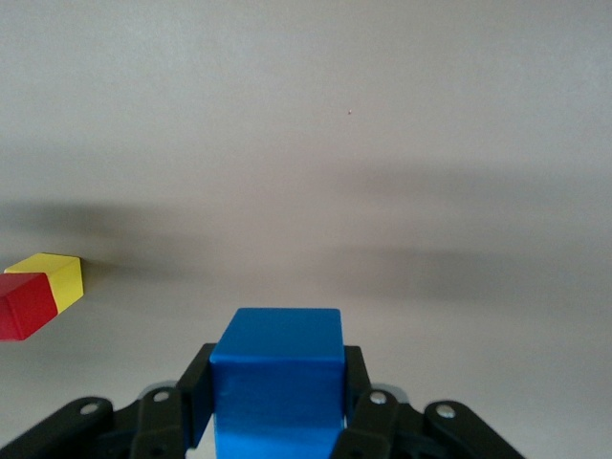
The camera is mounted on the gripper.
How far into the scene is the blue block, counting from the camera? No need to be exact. about 13 centimeters
